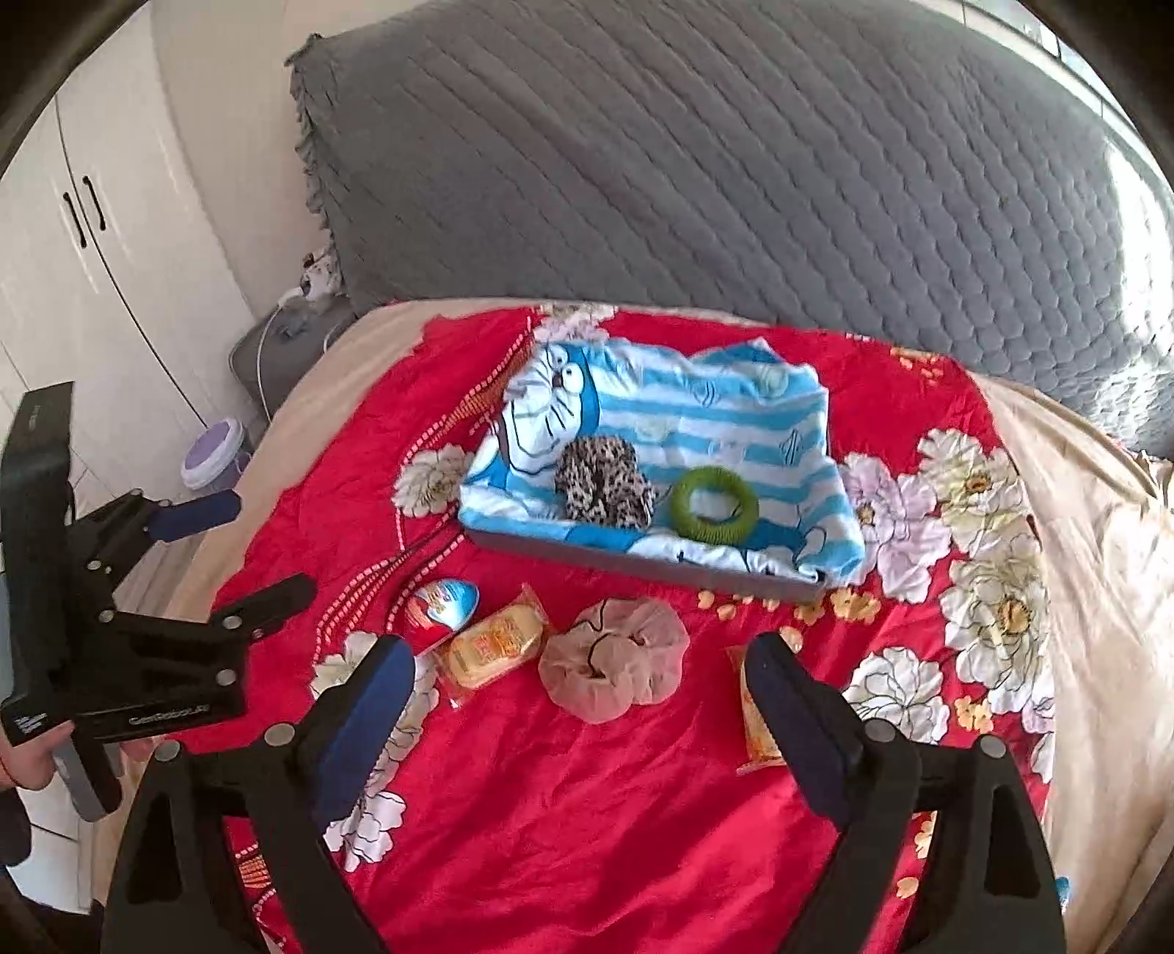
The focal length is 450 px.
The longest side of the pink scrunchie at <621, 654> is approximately 4.2 inches.
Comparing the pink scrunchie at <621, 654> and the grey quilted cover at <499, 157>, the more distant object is the grey quilted cover.
